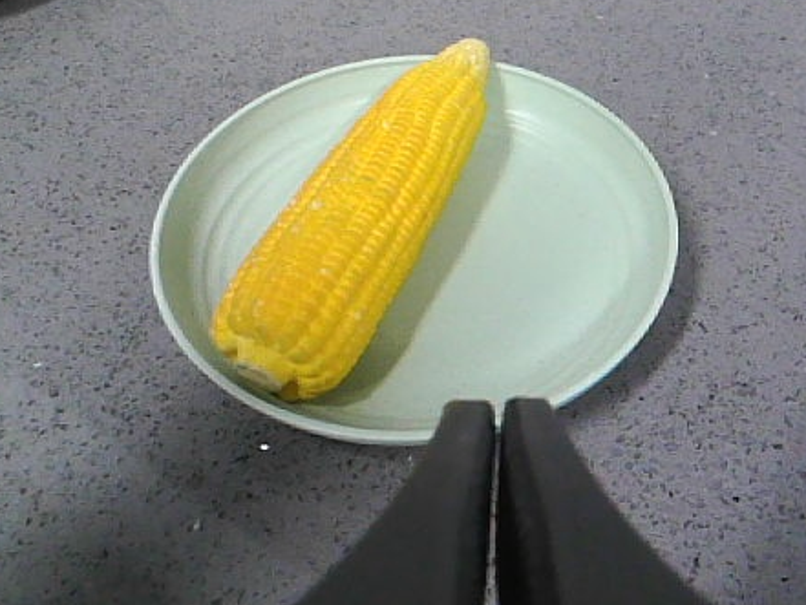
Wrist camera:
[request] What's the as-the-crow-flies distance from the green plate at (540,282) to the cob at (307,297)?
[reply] 8.4 centimeters
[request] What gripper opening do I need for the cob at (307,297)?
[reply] 4.6 centimeters
